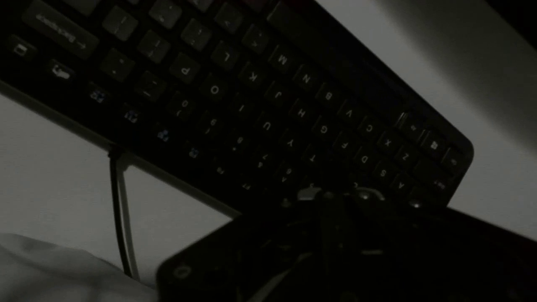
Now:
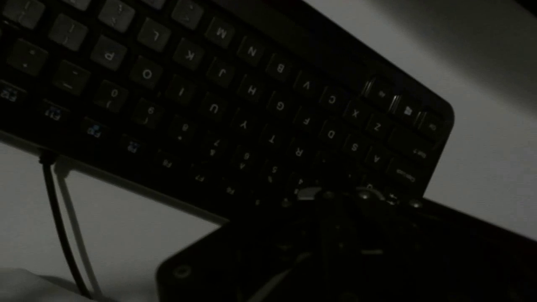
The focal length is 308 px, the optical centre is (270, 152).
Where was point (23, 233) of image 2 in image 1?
[82, 217]
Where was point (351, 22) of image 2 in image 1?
[393, 59]
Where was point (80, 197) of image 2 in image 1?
[135, 190]
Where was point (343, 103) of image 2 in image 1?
[378, 132]
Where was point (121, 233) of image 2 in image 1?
[165, 226]
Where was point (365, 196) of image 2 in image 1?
on the gripper
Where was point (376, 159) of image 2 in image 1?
[400, 186]
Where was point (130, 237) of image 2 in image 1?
[172, 230]
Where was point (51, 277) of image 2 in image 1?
[104, 260]
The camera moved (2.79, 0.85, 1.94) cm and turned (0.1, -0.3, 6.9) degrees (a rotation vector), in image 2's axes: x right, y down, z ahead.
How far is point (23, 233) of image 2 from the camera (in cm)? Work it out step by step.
Match in image 1: (82, 217)
Lens distortion: small
Without the rotation = (82, 217) rotated by (-0.1, 0.3, -6.9) degrees = (93, 239)
Shift in x = 93 - 23 = 70 px
Pixels from centre = 93 - 270 = -177 px
Depth = (focal length · move right - pixels from centre · move ahead) / shift = (308 · 2.79 - (-177) · 1.94) / 70 = (859.32 - (-343.38)) / 70 = 1202.7 / 70 = 17.2 cm
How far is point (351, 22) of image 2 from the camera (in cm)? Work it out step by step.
Match in image 1: (393, 59)
Lens distortion: small
Without the rotation = (393, 59) rotated by (-0.1, 0.3, -6.9) degrees = (383, 45)
Shift in x = 383 - 351 = 32 px
Pixels from centre = 383 - 270 = 113 px
Depth = (focal length · move right - pixels from centre · move ahead) / shift = (308 · 2.79 - 113 · 1.94) / 32 = (859.32 - 219.22) / 32 = 640.1 / 32 = 20.0 cm
